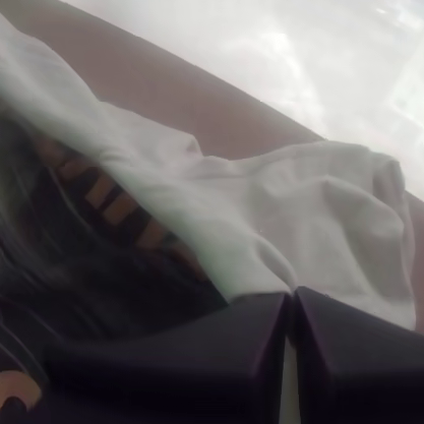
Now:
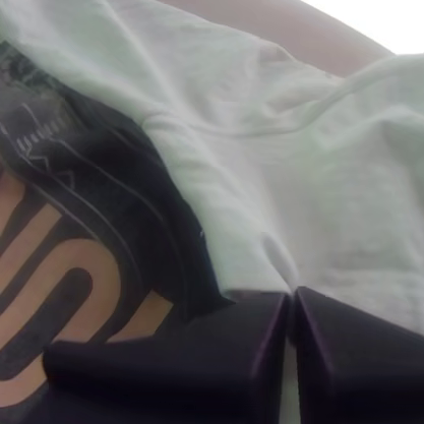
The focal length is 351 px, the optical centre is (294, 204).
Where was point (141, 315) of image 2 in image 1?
out of view
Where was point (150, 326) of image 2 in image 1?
out of view
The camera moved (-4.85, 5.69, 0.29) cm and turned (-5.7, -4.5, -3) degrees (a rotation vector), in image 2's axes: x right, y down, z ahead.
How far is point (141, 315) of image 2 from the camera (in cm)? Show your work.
Match in image 1: out of view, so can't triangulate
Depth by eye ≈ 14.8 cm
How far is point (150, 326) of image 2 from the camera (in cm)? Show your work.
Match in image 1: out of view, so can't triangulate
Depth by eye ≈ 14.7 cm
